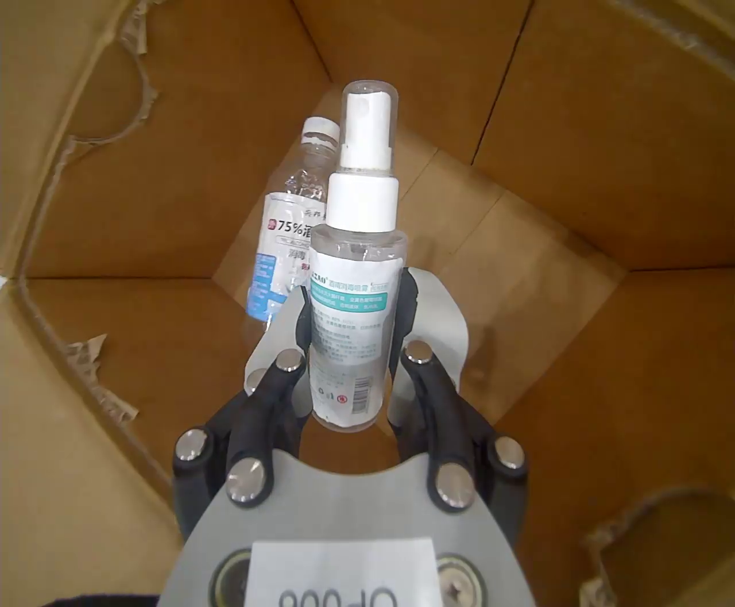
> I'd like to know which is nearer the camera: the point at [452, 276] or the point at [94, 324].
The point at [94, 324]
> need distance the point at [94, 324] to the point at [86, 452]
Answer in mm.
Roughly 72mm
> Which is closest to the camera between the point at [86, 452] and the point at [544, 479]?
The point at [86, 452]
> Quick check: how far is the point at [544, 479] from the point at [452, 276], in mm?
Roughly 142mm
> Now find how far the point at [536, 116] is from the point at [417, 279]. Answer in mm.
Roughly 95mm
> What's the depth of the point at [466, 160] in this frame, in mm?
Roughly 200mm
